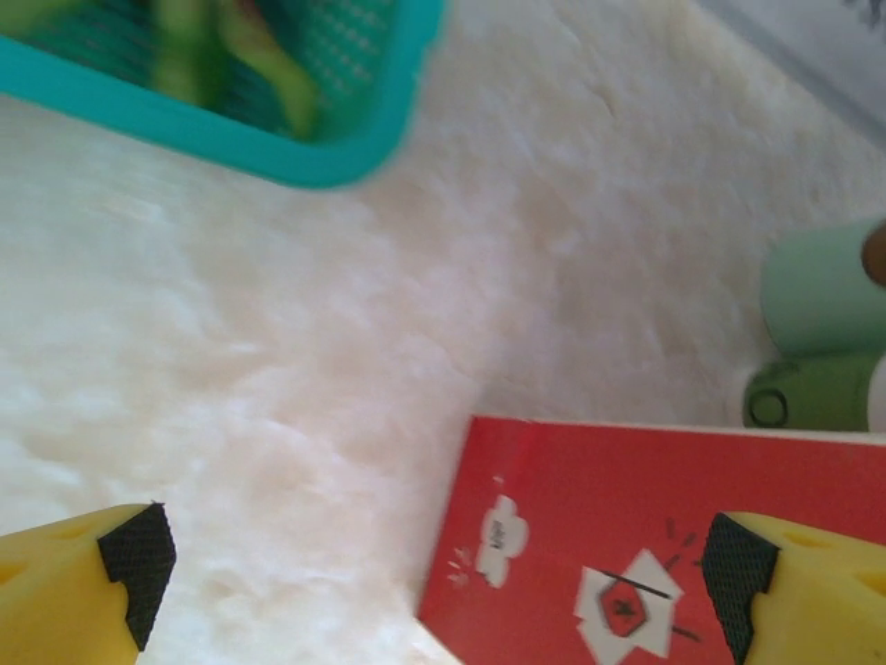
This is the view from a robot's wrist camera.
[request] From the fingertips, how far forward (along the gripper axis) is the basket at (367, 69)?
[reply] 13.5 centimeters
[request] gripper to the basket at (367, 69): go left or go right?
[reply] Left
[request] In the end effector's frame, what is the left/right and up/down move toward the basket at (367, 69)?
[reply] 2.4 centimeters to the left and 7.3 centimeters up
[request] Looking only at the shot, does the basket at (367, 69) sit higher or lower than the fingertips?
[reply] Higher
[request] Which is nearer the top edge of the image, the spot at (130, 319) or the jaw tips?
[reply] The spot at (130, 319)
